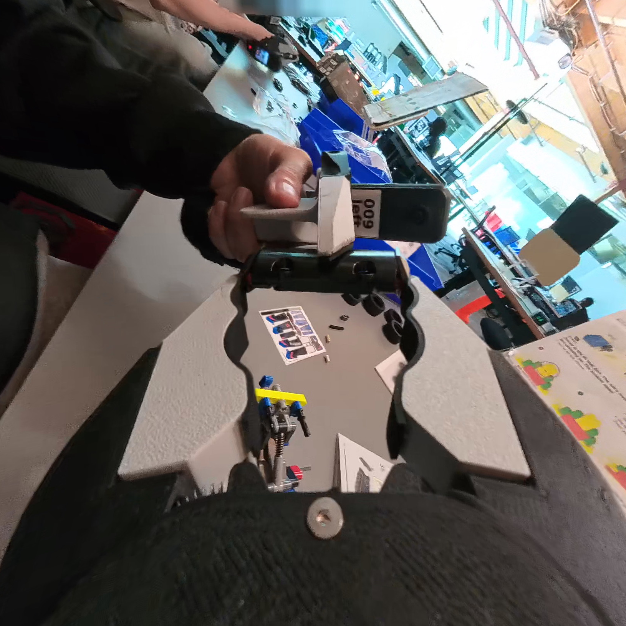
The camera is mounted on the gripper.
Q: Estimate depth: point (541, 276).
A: 1.85 m
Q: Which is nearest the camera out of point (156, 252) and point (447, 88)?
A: point (156, 252)
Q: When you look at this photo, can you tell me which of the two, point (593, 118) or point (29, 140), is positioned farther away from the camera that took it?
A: point (593, 118)
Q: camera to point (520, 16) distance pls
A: 4.18 m
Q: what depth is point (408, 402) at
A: 0.07 m
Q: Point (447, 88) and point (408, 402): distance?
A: 1.65 m
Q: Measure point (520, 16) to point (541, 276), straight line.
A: 4.94 m
